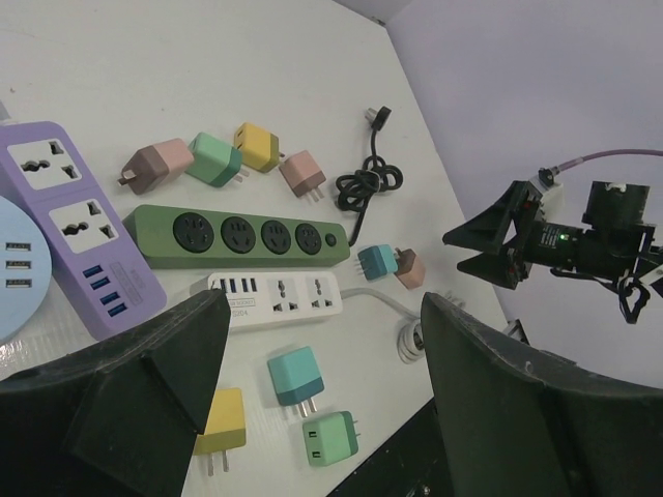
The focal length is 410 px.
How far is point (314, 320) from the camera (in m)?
0.425
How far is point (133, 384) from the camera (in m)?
0.082
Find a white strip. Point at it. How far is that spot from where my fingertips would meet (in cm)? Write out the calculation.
Where the fingertips would meet: pixel (323, 296), depth: about 15.0 cm
White strip: pixel (275, 297), depth: about 38.0 cm
Ahead = object depth - fingertip depth = 38.0 - 15.0 = 23.0 cm
Right of the fingertips: about -5.2 cm
Down from the fingertips: about 2.6 cm
Total distance = sqrt(ahead^2 + right^2 + down^2) = sqrt(23.0^2 + (-5.2)^2 + 2.6^2) = 23.7 cm
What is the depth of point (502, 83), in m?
0.797
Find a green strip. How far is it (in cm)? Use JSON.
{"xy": [236, 233], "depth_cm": 37.4}
